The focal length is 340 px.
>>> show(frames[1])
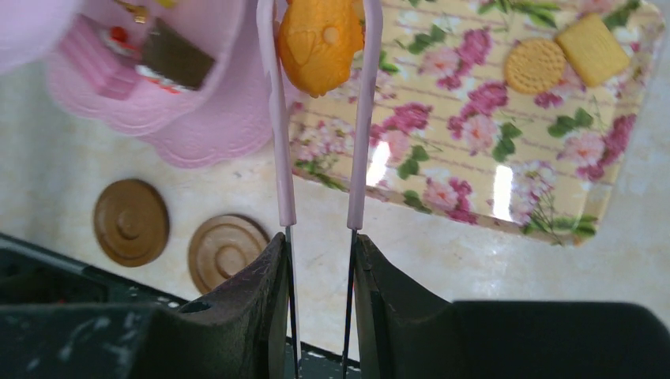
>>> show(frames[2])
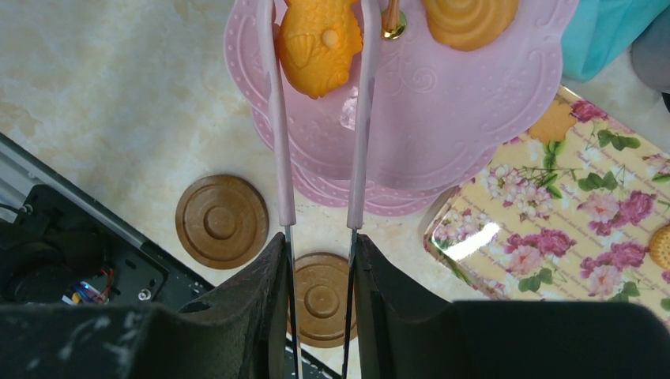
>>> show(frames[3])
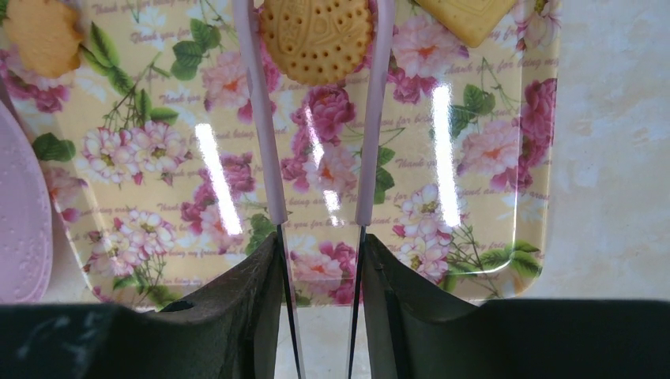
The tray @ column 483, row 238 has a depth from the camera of 203 mm.
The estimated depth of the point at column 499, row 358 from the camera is 37 mm.
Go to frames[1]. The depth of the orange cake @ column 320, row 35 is 125 mm.
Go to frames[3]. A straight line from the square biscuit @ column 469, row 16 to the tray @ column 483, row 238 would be 121 mm long.
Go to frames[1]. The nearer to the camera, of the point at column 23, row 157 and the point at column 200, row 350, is the point at column 200, row 350.
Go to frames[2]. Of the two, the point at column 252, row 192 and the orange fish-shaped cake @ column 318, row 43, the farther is the point at column 252, row 192.
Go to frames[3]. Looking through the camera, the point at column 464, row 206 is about 198 mm away.
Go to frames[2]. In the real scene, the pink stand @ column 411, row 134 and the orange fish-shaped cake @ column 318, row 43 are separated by 64 mm, point to point.
